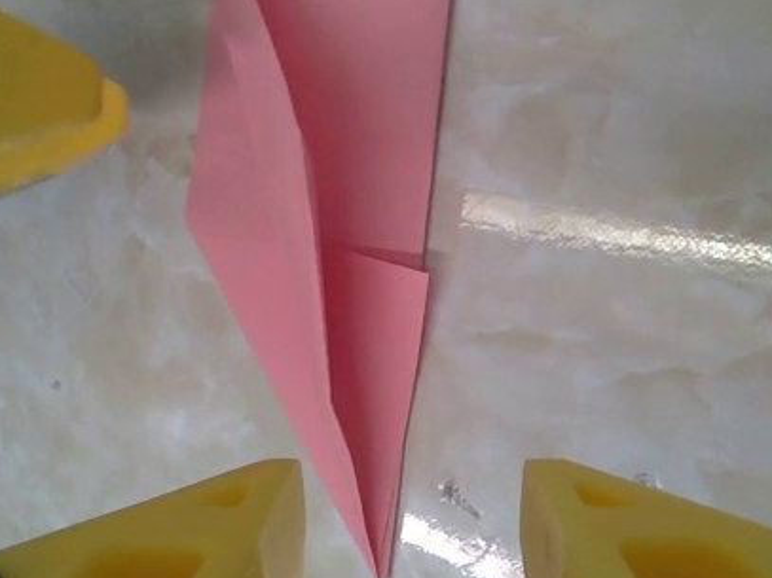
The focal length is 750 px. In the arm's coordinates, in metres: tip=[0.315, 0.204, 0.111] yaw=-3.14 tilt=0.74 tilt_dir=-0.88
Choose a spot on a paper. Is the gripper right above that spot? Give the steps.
Paper: pixel (319, 120)
Where the gripper would land: (622, 390)
Offset right in the picture ≈ -0.088 m
Offset up in the picture ≈ 0.076 m
Picture right, in the arm's axes = (cos(yaw), sin(yaw)) = (cos(-3.14), sin(-3.14)) = (-1.000, -0.002)
Picture up, in the arm's axes = (-sin(yaw), cos(yaw)) = (0.002, -1.000)
Move = offset right × picture right + offset up × picture up = -0.088 × (-1.000, -0.002) + 0.076 × (0.002, -1.000) = (0.088, -0.076) m
Target = tip + move = (0.315, 0.204) + (0.088, -0.076) = (0.403, 0.128) m
Distance to move = √(0.088² + (-0.076)²) = 0.116 m
Lined up (within 0.02 m)? 0.116 ≥ 0.02, so no
